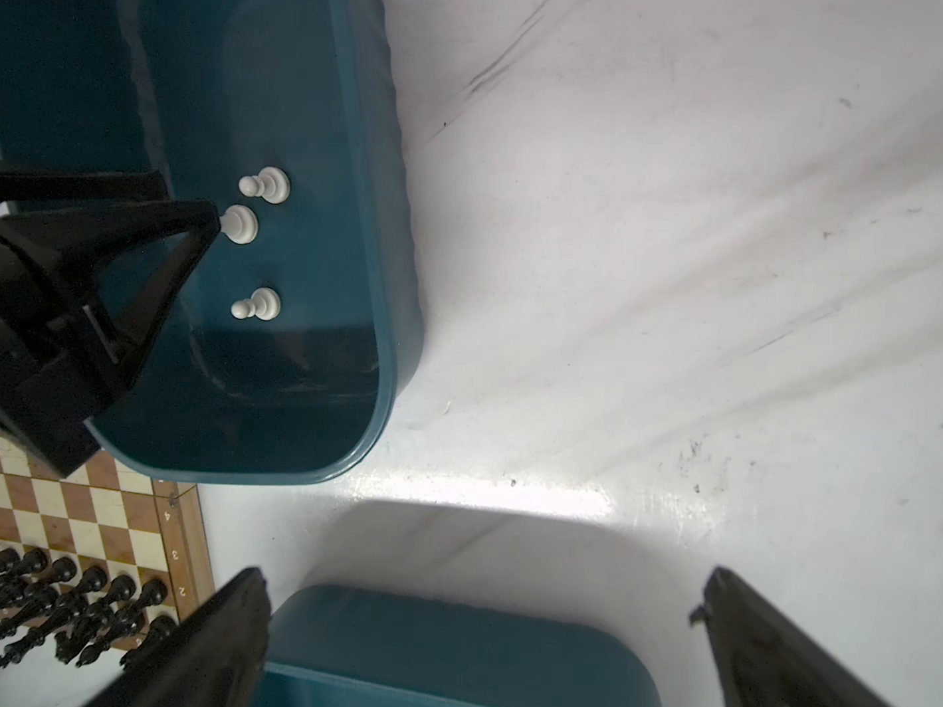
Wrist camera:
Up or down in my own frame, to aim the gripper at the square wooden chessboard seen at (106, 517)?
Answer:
Down.
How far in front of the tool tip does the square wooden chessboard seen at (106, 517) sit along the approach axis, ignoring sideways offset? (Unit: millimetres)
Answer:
148 millimetres.
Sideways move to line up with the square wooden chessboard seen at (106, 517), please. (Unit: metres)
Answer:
Left by 0.238 metres.
